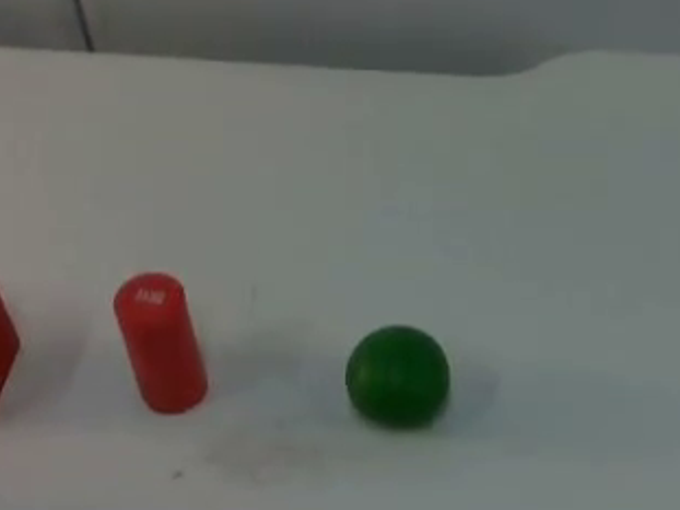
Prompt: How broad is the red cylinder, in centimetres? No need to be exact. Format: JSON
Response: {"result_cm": 3}

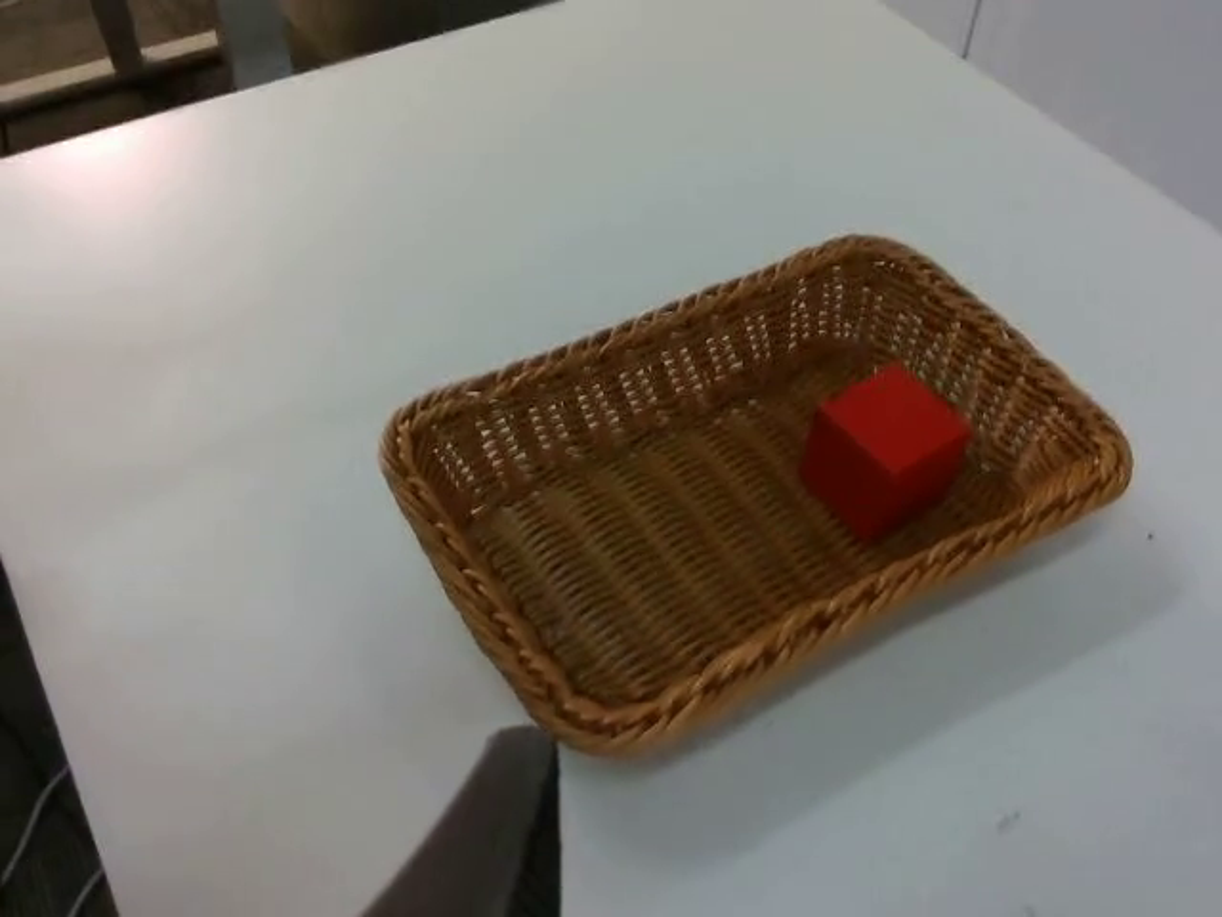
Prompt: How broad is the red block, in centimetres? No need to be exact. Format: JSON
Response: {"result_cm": 7}

